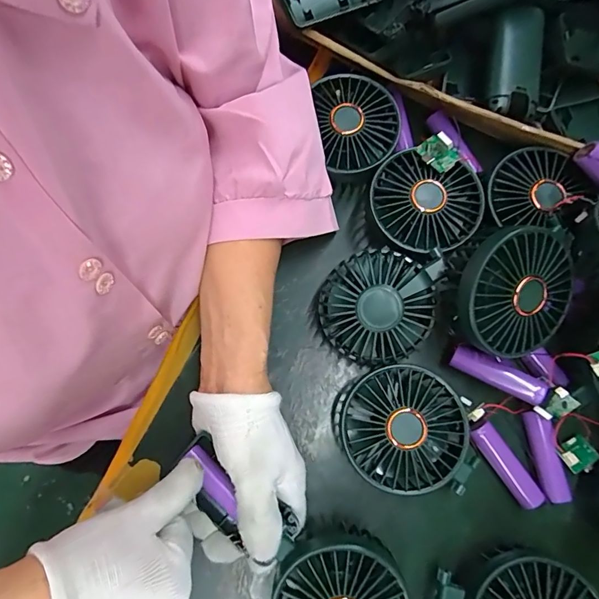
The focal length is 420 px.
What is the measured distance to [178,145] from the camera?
0.825 ft

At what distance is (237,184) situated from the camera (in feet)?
0.97

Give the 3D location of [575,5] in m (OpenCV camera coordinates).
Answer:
(0.221, -0.236, 0.355)

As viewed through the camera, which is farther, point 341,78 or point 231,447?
point 341,78

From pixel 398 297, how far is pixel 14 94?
0.24 meters

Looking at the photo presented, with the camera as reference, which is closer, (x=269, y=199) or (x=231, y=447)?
(x=231, y=447)

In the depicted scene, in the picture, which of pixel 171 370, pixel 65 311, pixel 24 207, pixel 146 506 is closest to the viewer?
pixel 24 207

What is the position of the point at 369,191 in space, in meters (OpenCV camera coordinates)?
(0.054, -0.084, 0.336)

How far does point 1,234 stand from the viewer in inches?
7.82

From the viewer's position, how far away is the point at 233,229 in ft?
1.03

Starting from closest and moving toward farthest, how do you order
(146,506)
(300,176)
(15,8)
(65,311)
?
(15,8)
(65,311)
(146,506)
(300,176)

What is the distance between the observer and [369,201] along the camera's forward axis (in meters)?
0.34

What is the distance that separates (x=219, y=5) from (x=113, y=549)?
308 mm

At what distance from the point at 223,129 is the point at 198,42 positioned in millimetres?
52

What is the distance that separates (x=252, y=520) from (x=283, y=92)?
0.28 metres

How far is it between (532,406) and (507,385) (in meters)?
0.03

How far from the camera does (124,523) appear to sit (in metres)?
0.24

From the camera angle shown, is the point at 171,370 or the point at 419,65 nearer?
the point at 171,370

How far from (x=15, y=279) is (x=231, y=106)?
0.551 ft

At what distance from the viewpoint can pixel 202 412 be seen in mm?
286

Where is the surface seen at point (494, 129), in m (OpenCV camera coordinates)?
(0.157, -0.137, 0.351)

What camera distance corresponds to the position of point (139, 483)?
31.8cm

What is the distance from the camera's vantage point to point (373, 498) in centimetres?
32.6
